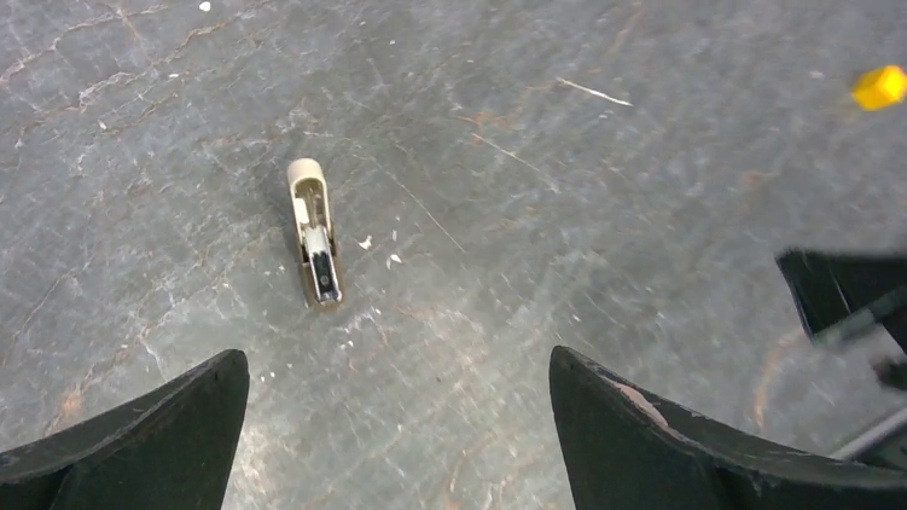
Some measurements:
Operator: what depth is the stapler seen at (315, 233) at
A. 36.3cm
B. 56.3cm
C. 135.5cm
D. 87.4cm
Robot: A. 36.3cm
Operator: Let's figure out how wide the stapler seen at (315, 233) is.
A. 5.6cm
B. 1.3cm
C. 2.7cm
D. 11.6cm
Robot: C. 2.7cm
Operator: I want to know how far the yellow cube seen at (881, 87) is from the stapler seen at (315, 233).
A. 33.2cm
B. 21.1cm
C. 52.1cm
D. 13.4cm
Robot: C. 52.1cm
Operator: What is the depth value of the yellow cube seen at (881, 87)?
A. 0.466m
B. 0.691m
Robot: A. 0.466m
